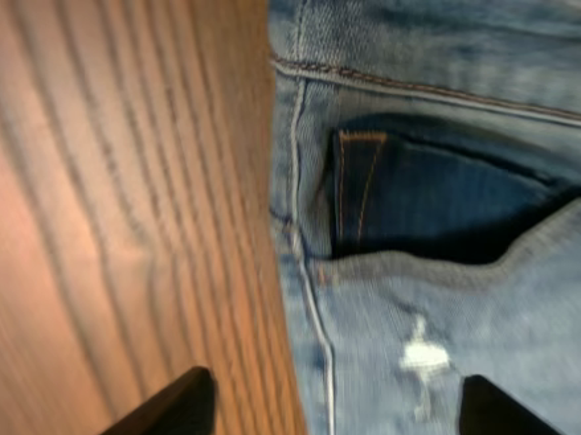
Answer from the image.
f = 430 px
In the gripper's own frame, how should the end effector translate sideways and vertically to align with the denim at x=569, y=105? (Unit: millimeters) Right: 70 mm and up: 52 mm
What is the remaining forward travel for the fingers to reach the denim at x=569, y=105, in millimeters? 63 mm
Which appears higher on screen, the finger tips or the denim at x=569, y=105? The denim at x=569, y=105
